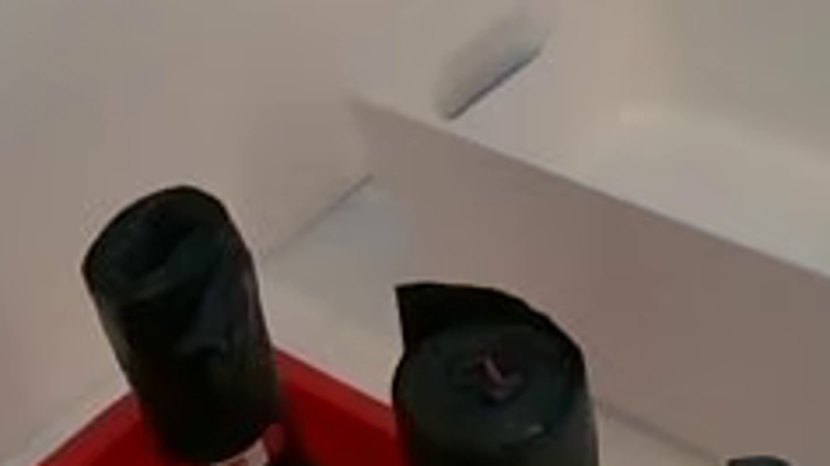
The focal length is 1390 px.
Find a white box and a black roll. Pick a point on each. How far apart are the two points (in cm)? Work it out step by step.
White box: at (681, 124), depth ≈ 65.5 cm
Black roll: at (166, 268), depth ≈ 37.4 cm
Offset across the image ≈ 20.1 cm
Depth offset = 65.5 - 37.4 = 28.1 cm
Straight-line distance = sqrt(offset across the image^2 + depth offset^2) = sqrt(20.1^2 + 28.1^2) = 34.5 cm
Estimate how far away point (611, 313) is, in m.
0.48
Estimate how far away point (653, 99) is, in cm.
66.5
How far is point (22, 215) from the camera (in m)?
0.53
